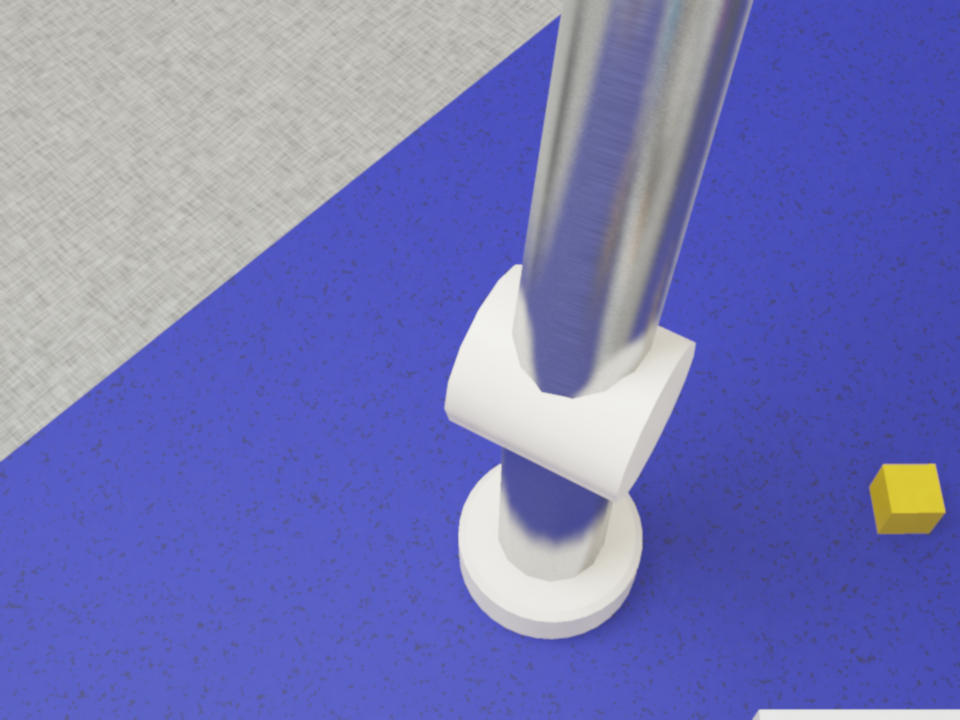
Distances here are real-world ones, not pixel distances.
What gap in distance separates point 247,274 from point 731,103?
0.349 meters

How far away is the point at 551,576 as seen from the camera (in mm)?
679

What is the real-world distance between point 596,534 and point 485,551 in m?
0.071

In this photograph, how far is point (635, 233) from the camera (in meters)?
0.450

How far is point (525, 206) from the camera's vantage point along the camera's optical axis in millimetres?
854

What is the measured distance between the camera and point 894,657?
2.305 feet

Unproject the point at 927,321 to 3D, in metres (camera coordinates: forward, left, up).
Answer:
(0.811, -0.277, 0.024)

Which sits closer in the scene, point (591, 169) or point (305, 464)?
point (591, 169)

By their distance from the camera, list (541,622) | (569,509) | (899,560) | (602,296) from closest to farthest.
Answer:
1. (602,296)
2. (569,509)
3. (541,622)
4. (899,560)

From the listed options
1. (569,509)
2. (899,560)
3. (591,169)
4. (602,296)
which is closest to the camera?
(591,169)

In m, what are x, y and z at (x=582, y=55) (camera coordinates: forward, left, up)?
(0.403, -0.031, 0.094)

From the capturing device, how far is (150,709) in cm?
68.6

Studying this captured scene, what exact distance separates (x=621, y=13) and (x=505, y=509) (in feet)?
1.049

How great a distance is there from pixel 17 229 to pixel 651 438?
5.411 feet

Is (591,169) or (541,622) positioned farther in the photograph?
(541,622)

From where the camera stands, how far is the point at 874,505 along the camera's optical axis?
744mm

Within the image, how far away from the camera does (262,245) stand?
1.984 metres

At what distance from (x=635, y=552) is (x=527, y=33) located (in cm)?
164.7

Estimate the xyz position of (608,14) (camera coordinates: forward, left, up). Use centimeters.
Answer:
(38.5, -3.8, 10.1)

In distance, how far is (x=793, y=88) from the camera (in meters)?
0.907

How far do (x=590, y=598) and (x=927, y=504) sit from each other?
195 mm

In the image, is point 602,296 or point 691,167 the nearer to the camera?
point 691,167

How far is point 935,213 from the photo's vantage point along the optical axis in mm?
853
